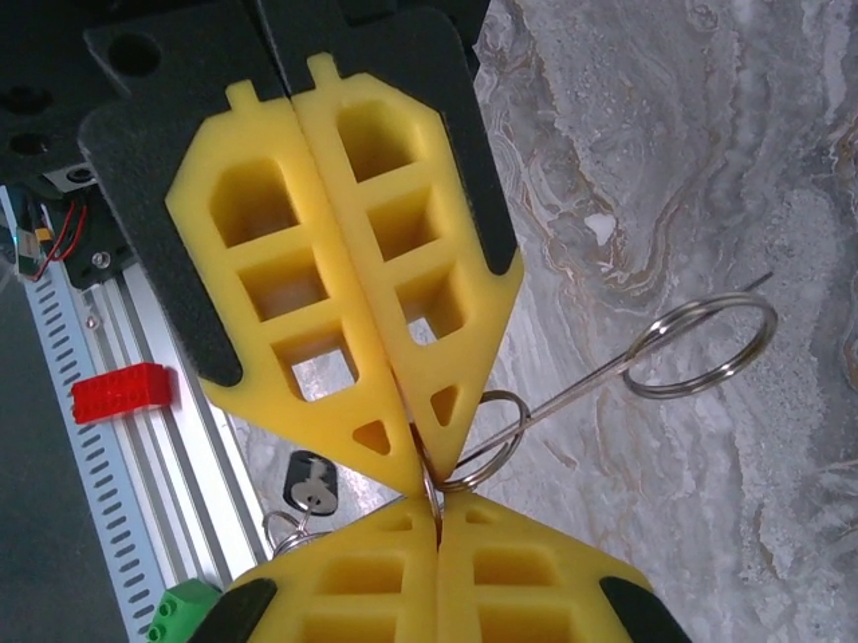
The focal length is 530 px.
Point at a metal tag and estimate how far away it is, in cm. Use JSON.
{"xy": [311, 474], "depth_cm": 35.5}
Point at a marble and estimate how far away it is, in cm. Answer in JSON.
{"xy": [675, 137], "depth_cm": 34.1}
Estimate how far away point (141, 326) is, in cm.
40.9
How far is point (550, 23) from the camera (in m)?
0.37
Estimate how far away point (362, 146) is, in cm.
7.7
